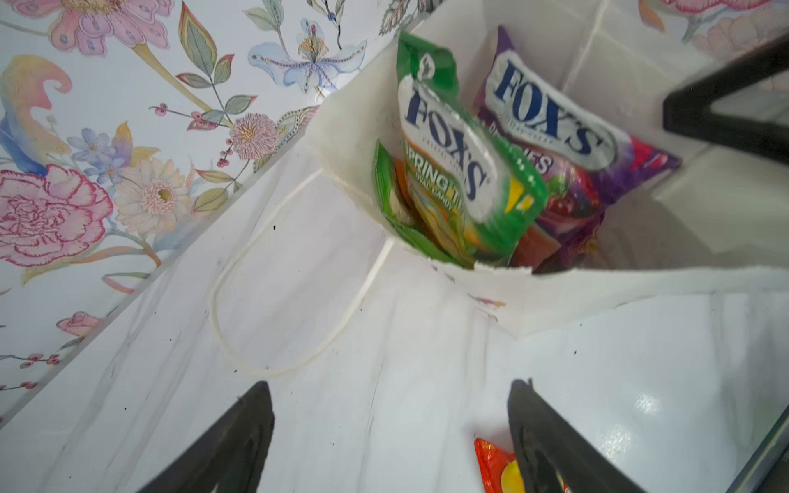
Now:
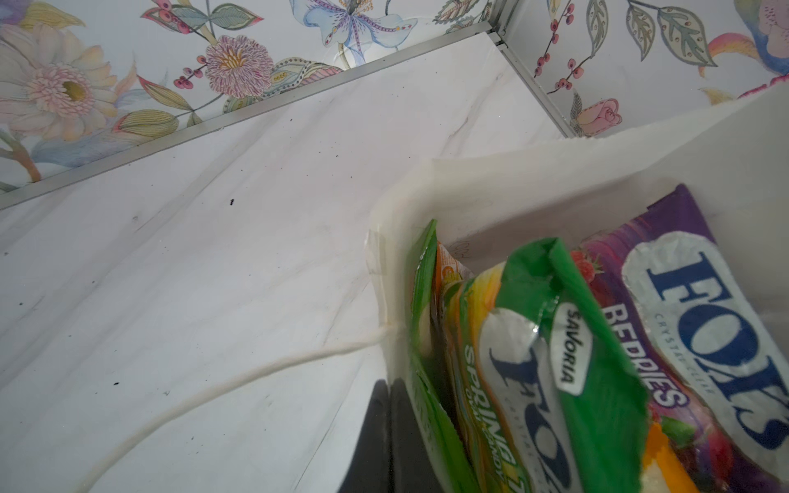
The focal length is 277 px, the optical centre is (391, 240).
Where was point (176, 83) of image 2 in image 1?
[219, 164]
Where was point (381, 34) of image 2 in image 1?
[342, 65]
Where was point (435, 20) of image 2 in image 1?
[381, 32]
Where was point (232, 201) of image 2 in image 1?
[274, 227]
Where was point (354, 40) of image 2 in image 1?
[324, 79]
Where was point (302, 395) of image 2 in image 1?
[358, 342]
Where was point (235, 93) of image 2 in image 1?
[257, 155]
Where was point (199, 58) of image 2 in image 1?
[227, 141]
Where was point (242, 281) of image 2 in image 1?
[295, 277]
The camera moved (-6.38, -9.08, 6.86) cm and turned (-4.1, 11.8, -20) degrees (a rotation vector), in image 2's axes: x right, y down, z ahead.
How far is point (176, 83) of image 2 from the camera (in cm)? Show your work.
Same point in image 1: (219, 164)
Lens distortion: small, but non-square pixels can throw off triangulation
Depth ≈ 35.9 cm
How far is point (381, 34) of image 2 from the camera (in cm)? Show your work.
Same point in image 1: (342, 65)
Lens distortion: small, but non-square pixels can throw off triangulation
Depth ≈ 45.1 cm
